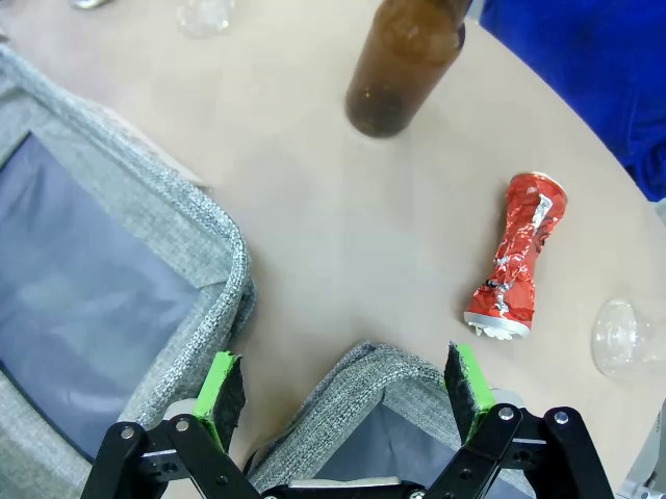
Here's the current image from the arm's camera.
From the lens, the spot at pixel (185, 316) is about 0.240 metres away.
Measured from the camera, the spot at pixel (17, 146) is 0.230 metres away.
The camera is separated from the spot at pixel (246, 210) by 0.262 metres.
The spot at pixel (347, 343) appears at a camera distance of 0.259 metres.
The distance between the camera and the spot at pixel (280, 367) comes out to 0.251 metres.
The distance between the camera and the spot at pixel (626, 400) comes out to 0.292 metres.
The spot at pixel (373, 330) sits 0.264 metres from the camera.
